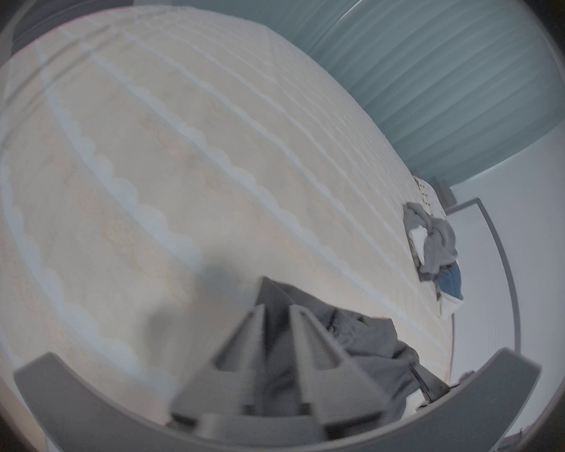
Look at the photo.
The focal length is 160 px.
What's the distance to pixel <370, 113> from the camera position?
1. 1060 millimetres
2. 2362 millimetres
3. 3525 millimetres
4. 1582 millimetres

1.

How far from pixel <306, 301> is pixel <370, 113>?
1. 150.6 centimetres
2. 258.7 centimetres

1.

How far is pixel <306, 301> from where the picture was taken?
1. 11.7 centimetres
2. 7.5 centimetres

1.

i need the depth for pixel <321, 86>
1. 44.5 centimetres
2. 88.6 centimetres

1.

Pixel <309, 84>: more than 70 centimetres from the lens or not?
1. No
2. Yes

1.

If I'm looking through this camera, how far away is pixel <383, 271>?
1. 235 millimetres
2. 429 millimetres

1.

